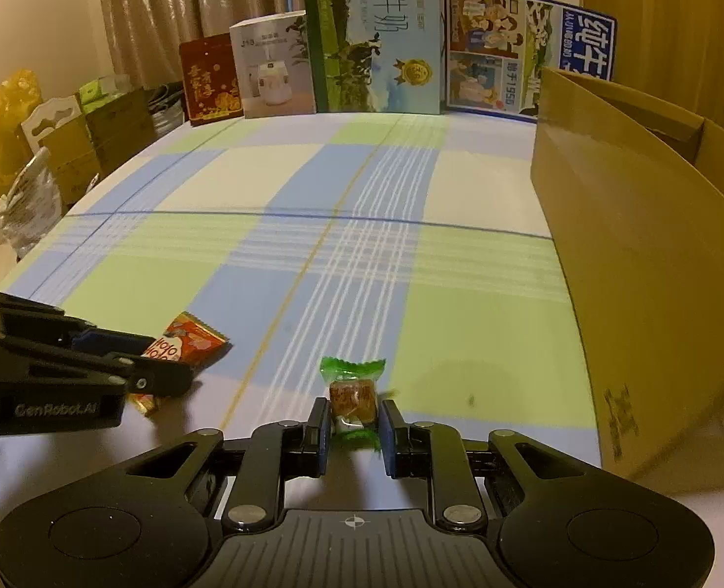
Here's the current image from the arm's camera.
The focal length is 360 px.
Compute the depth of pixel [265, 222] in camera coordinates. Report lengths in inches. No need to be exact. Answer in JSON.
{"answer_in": 12}
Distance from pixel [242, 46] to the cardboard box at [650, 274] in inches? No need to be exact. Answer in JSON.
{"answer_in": 25}
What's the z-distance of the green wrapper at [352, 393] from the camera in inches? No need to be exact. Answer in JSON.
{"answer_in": 6}
